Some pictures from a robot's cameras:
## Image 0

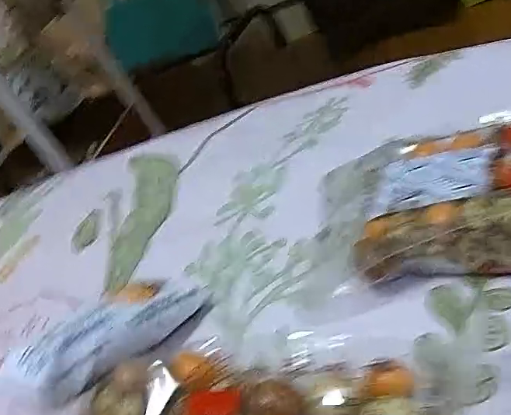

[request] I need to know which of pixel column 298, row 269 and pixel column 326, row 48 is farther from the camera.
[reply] pixel column 326, row 48
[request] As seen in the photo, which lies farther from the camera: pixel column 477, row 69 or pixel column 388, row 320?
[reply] pixel column 477, row 69
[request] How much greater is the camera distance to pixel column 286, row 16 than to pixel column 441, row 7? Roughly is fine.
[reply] 31cm
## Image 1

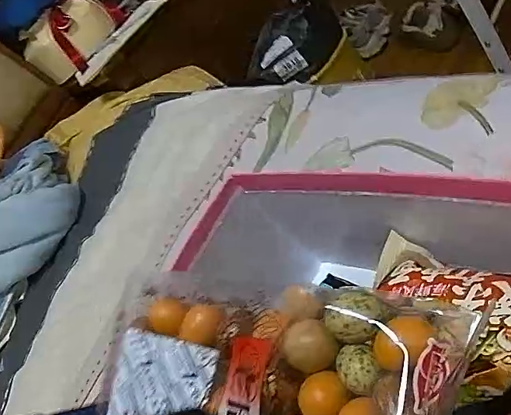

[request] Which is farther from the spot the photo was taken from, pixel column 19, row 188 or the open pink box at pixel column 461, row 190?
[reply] pixel column 19, row 188
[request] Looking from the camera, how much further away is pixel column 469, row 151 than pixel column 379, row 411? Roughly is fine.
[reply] 29cm
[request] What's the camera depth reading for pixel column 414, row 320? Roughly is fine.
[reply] 14cm
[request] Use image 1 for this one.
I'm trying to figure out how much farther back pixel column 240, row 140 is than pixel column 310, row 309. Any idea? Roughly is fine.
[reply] 53cm
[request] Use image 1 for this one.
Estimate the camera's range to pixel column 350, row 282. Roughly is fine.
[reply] 39cm
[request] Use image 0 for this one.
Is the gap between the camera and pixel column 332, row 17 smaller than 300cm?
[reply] yes
